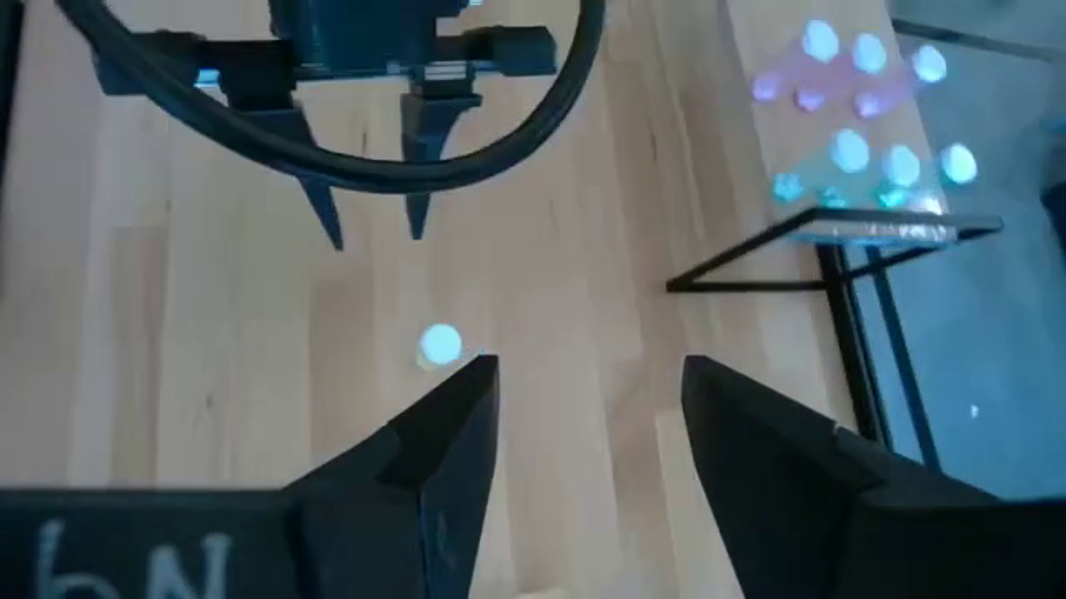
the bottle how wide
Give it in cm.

To fit around the bottle, the fingers should spread 2.8 centimetres.

